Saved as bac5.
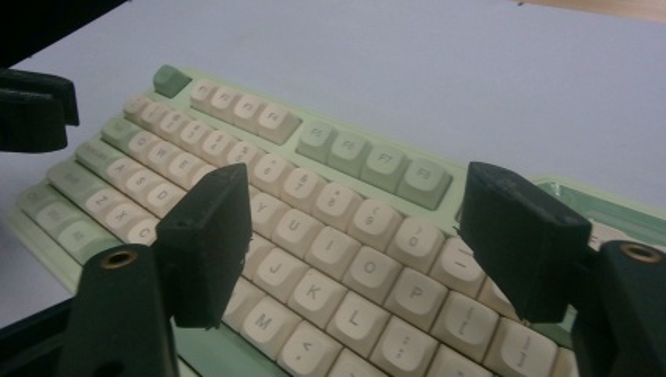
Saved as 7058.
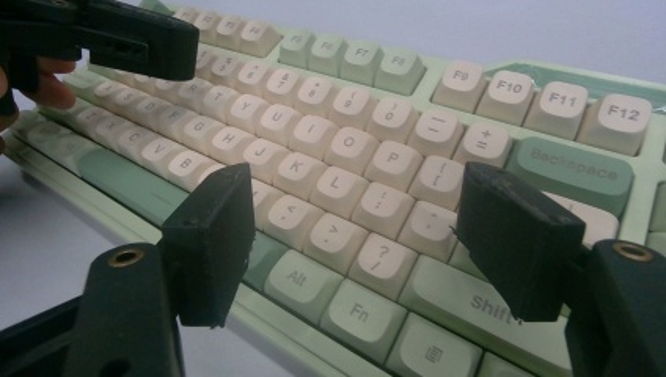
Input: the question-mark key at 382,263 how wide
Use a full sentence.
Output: Width-wise, the question-mark key at 382,263 comes in at 0.017 m.
